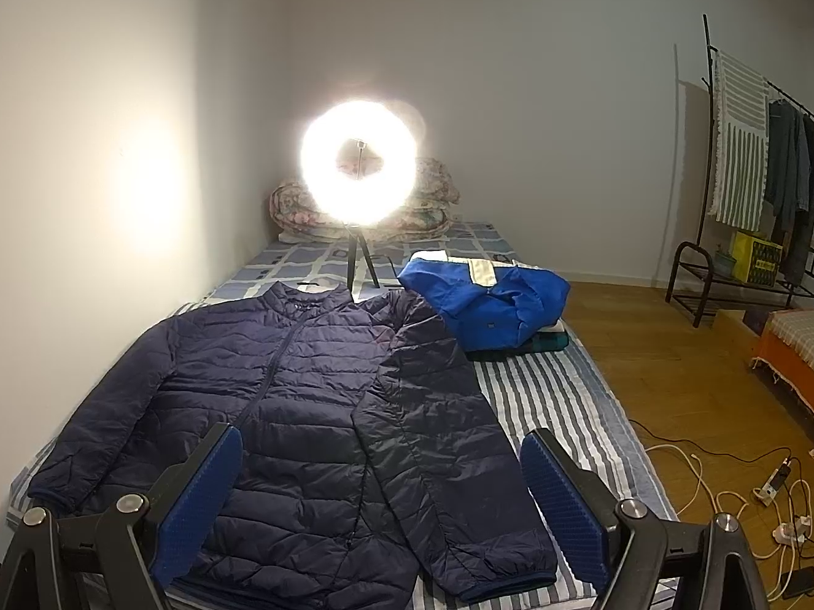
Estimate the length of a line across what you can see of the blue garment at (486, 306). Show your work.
Real size ≈ 26.9 cm
Edge pixels: (420, 295), (559, 320)
Apparent size = √((559 − 420)² + (320 − 295)²) = 141 px
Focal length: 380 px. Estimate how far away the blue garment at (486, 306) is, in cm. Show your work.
Depth = focal length × real size / apparent size = 380 × 26.9 / 141 = 72.5 cm
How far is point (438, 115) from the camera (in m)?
1.666
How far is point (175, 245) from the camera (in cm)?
95.7
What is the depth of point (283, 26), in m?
1.467
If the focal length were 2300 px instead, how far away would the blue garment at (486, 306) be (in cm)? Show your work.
Depth = focal length × real size / apparent size = 2300 × 26.9 / 141 = 438.8 cm
